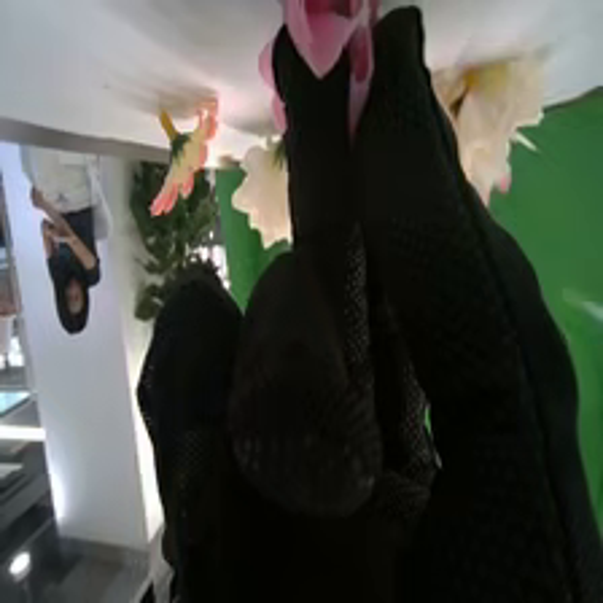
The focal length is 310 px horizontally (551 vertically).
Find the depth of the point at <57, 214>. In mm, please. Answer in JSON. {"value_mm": 2108}
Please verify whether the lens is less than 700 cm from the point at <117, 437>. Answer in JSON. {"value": true}
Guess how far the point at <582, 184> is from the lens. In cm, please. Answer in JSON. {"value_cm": 103.3}
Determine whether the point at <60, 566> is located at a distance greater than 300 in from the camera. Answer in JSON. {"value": false}
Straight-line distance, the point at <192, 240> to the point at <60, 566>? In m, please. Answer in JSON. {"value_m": 2.306}
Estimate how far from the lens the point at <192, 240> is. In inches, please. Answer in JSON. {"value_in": 109.4}
